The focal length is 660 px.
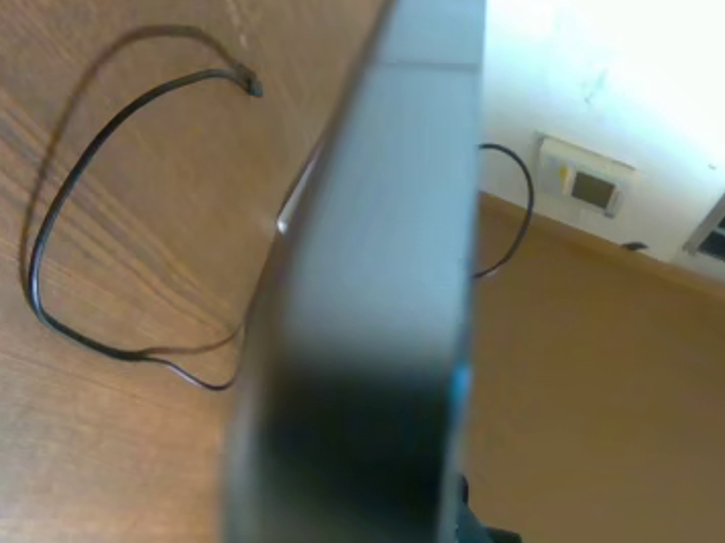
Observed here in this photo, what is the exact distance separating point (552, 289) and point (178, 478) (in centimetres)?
64.0

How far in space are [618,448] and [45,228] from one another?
81.1 cm

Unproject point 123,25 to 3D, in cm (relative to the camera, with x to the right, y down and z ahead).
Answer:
(-12.2, -12.5, 34.9)

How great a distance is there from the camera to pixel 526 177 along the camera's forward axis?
97.7cm

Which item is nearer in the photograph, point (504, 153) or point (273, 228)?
point (273, 228)

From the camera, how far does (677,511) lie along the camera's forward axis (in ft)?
2.82

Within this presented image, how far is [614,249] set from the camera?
1.04 m

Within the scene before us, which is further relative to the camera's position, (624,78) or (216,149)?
(624,78)

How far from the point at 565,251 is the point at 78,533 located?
800mm

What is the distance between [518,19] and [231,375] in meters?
0.46

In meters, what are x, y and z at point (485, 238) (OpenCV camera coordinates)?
(0.203, -0.053, 1.078)

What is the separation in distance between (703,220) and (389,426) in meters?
0.92

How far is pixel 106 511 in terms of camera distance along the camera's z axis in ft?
1.75

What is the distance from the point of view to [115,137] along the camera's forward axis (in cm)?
37.6

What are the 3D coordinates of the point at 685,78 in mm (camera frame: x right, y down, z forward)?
(313, -187, 630)

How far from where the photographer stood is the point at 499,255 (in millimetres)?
1061

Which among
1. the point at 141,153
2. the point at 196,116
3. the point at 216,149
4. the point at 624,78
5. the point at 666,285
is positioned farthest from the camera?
the point at 666,285

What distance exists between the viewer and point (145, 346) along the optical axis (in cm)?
48.6

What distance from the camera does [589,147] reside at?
82.1 centimetres

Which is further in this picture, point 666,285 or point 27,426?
point 666,285

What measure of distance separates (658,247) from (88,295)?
32.76 inches

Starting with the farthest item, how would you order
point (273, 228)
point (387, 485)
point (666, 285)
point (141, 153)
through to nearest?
1. point (666, 285)
2. point (273, 228)
3. point (141, 153)
4. point (387, 485)

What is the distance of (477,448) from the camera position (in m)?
0.94
